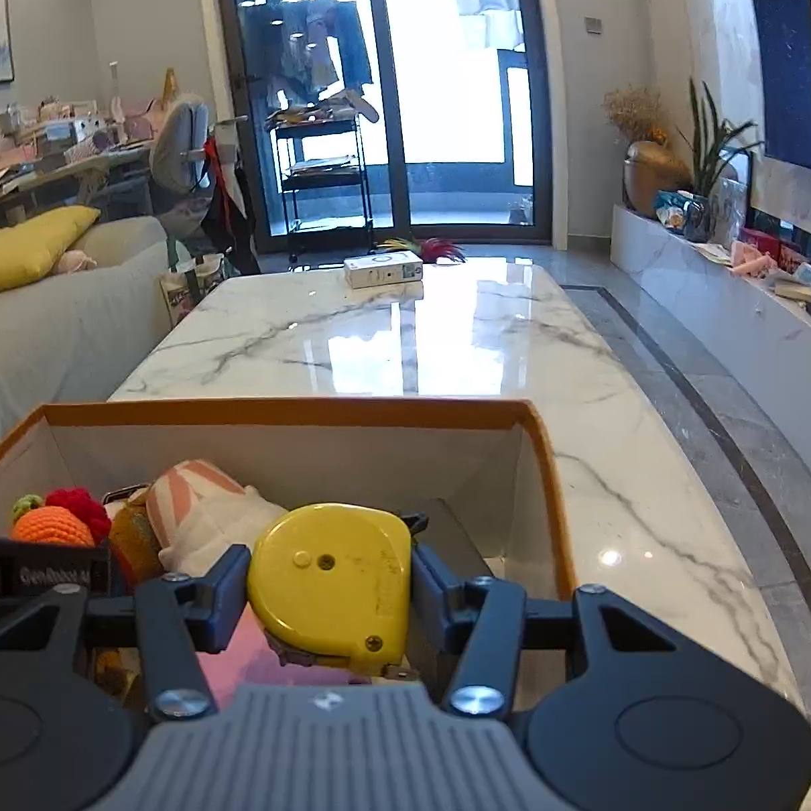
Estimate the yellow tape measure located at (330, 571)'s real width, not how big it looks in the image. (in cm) 3.7 cm.
